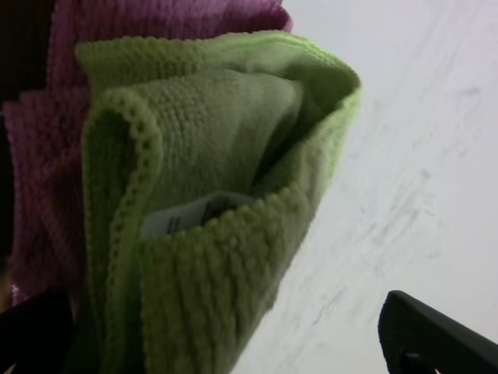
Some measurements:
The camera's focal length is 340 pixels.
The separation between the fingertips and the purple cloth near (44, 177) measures 61 millimetres.
